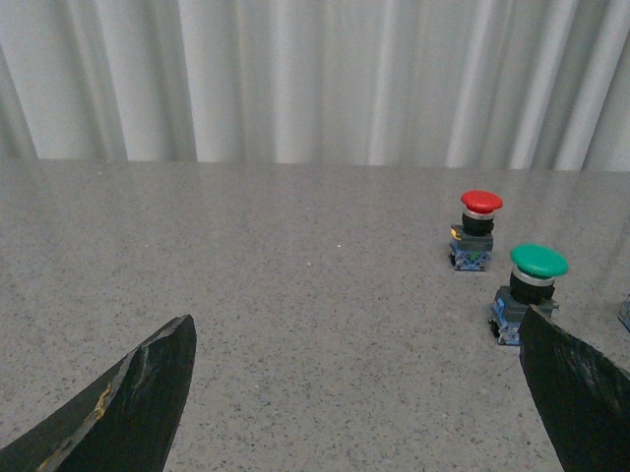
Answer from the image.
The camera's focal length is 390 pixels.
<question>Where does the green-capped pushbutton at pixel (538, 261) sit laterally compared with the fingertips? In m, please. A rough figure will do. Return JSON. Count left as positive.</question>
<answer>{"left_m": -0.15}</answer>
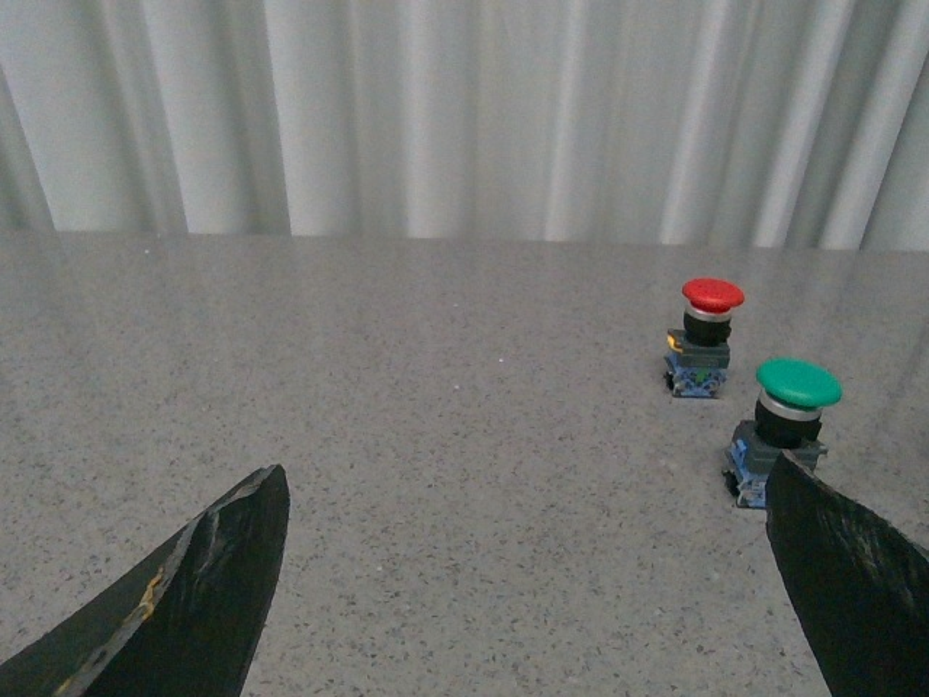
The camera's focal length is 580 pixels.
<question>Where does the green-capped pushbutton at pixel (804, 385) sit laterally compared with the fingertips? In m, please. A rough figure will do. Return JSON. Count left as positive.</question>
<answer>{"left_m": -0.15}</answer>
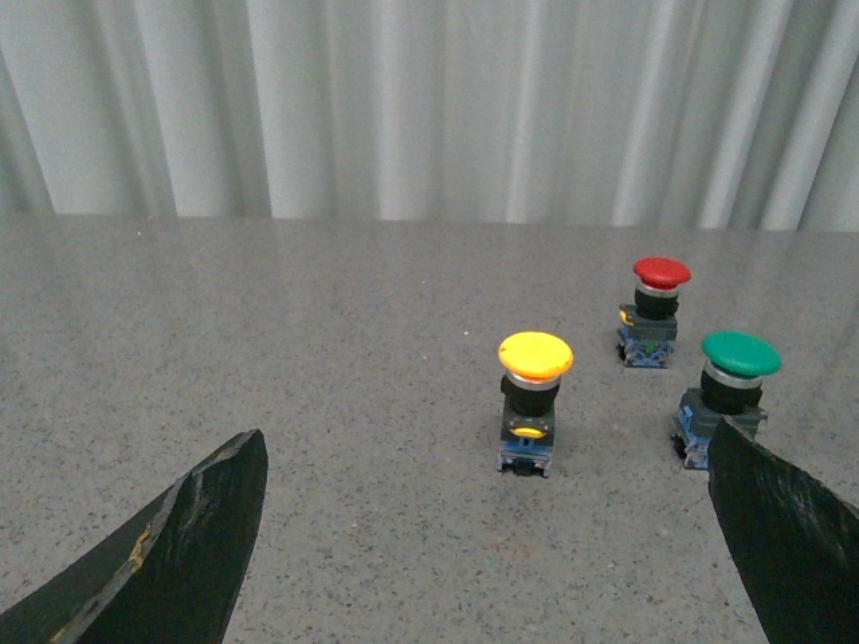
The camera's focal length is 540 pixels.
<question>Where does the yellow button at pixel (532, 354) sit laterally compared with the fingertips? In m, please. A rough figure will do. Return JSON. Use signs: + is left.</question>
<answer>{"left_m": -0.04}</answer>
